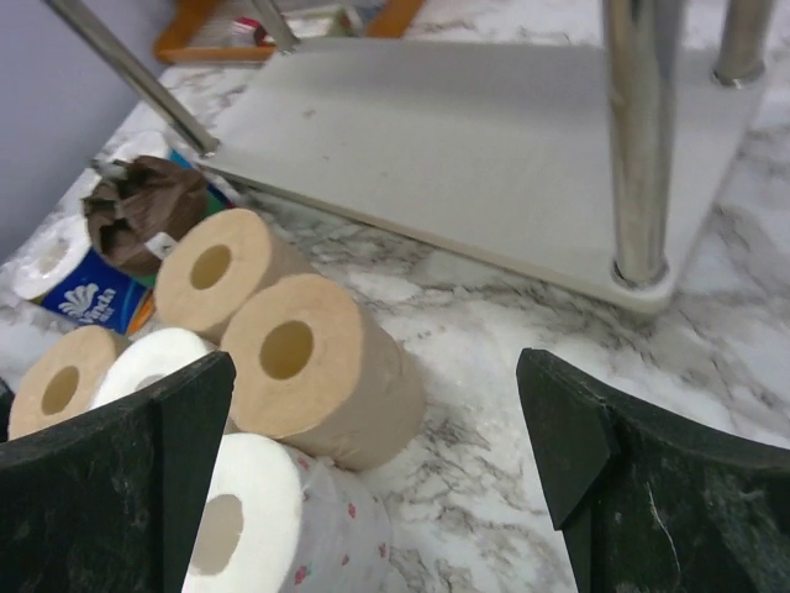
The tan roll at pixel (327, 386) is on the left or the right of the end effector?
Left
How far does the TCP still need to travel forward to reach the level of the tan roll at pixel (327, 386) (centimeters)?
About 6.0 cm
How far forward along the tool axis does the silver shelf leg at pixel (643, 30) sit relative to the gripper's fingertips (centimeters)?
About 7.8 cm
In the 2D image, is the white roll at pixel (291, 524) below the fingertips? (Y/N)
Y
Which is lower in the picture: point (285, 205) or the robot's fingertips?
The robot's fingertips
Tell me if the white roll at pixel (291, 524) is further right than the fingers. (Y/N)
N
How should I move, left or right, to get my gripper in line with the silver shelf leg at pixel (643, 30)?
Right
